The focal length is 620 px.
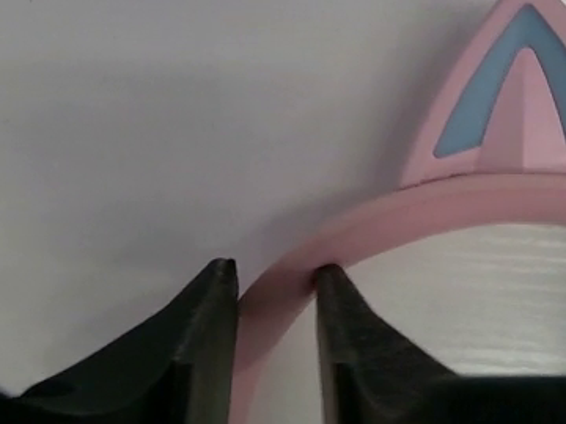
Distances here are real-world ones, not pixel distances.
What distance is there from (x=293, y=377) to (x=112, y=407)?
119 mm

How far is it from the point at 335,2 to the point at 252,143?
0.042m

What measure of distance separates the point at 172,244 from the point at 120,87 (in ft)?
0.148

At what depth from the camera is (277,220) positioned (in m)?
0.167

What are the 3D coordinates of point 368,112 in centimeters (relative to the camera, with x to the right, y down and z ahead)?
(2.2, -2.5, 15.6)

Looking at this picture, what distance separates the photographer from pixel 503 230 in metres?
0.156

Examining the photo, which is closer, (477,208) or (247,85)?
(477,208)

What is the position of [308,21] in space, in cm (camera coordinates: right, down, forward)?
(0.7, -4.8, 15.3)

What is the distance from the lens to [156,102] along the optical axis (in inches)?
6.50

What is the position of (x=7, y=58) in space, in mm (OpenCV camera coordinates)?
(-76, -42, 170)

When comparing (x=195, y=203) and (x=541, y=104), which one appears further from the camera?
(x=195, y=203)

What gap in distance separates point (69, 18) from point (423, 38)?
0.304 feet

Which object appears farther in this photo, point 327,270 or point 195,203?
point 195,203

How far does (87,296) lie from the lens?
182 mm

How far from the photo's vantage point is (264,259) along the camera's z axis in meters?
0.170

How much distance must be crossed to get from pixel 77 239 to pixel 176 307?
0.077 meters

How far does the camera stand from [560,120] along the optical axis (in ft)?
0.395

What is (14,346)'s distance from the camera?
191mm

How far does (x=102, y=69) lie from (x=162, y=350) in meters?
0.099

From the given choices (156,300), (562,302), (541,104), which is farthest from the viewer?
(156,300)

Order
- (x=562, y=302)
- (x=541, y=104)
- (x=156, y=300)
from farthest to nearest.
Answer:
1. (x=156, y=300)
2. (x=562, y=302)
3. (x=541, y=104)

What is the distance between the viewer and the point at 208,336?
0.344 ft

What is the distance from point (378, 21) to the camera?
0.493 feet
